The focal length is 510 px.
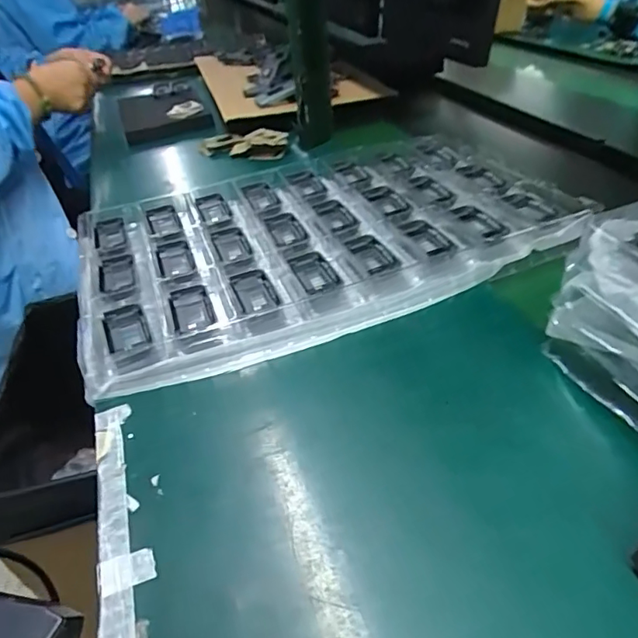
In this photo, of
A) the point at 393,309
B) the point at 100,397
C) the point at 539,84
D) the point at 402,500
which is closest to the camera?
the point at 402,500

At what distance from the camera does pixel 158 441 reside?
0.374m

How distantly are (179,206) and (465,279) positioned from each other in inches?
14.46

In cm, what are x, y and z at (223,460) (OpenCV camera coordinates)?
(-6.6, 9.9, 35.5)

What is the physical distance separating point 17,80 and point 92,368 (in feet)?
2.197

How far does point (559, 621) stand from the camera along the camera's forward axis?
0.840 ft

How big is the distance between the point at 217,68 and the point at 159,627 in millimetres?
1078

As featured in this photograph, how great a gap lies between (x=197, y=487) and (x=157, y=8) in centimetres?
189.1

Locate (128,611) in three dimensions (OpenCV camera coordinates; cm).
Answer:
(-10.5, 16.2, 28.1)

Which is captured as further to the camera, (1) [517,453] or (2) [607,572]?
(1) [517,453]

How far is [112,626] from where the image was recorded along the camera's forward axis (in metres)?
0.276

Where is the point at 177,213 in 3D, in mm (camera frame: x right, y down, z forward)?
(-175, -131, 630)

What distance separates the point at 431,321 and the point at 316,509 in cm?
20.2

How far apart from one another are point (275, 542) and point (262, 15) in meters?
1.498

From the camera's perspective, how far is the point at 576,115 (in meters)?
1.498

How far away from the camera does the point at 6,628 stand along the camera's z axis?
20.6 cm

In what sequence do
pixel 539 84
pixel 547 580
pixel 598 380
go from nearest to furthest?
pixel 547 580, pixel 598 380, pixel 539 84

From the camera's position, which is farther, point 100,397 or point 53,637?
point 100,397

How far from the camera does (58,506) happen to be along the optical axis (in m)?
0.608

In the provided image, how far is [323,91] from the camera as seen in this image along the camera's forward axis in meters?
0.742

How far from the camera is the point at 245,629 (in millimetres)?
266

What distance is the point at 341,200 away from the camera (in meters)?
0.613
